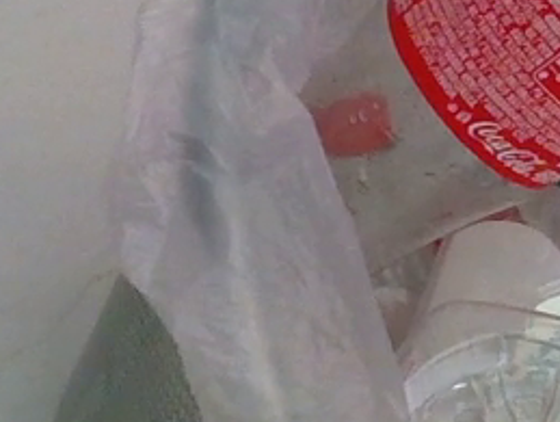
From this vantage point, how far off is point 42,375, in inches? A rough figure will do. 14 inches
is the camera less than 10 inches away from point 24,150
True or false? false
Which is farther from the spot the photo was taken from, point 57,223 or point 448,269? point 57,223
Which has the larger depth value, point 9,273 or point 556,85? point 9,273
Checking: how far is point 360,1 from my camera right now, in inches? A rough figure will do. 9 inches
